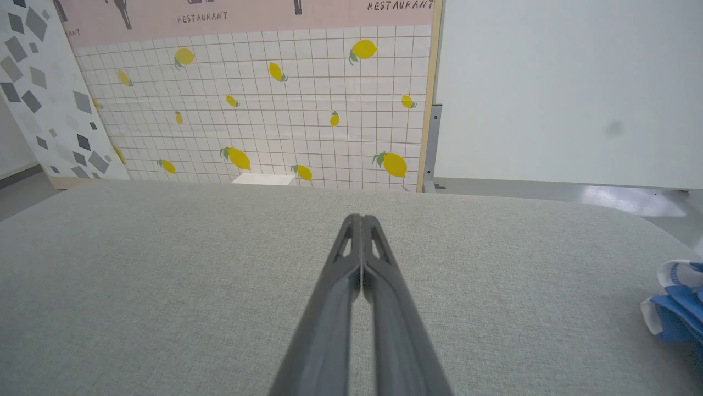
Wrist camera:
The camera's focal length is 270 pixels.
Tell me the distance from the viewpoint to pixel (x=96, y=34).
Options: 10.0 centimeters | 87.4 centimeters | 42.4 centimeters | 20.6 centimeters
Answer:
87.4 centimeters
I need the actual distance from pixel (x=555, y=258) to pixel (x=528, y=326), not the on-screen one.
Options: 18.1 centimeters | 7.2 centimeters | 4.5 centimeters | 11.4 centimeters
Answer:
11.4 centimeters
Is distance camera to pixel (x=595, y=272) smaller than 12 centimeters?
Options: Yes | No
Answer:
No
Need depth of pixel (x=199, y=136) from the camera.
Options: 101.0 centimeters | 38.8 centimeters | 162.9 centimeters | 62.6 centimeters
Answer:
101.0 centimeters
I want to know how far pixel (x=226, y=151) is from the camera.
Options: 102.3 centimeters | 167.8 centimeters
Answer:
102.3 centimeters
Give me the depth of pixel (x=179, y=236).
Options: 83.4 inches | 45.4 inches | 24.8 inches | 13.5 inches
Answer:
13.5 inches
